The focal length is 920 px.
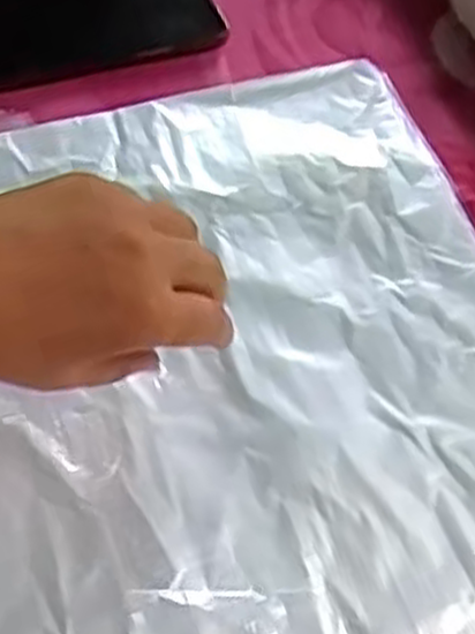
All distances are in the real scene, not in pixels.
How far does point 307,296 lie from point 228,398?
2.78 inches

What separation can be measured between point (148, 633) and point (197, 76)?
312 mm

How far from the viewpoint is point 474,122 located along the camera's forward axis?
540 mm

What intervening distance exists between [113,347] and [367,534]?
0.143 m

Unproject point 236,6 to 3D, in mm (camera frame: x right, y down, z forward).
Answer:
(0, -188, 555)

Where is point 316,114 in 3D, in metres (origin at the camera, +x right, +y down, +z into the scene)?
(0.043, -0.113, 0.517)

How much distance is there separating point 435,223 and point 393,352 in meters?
0.081

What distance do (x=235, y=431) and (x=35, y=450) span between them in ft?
0.290

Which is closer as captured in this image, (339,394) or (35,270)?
(35,270)

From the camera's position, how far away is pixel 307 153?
50.3 cm

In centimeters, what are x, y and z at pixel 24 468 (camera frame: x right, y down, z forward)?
(-9.0, 6.5, 38.7)

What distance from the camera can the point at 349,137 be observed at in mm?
510

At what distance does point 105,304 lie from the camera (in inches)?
12.37

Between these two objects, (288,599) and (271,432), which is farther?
(271,432)

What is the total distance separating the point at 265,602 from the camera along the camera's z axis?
1.191 ft

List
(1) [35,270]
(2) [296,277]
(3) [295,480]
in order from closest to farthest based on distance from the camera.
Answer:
(1) [35,270] < (3) [295,480] < (2) [296,277]

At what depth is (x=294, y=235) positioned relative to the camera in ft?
1.558

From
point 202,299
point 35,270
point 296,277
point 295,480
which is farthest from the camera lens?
point 296,277

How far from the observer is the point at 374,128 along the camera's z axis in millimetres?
513

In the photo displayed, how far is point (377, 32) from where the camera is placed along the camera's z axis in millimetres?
573

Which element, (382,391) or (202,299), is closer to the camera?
(202,299)

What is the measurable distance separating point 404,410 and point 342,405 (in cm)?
2.7

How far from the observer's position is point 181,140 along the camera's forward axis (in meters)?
0.494
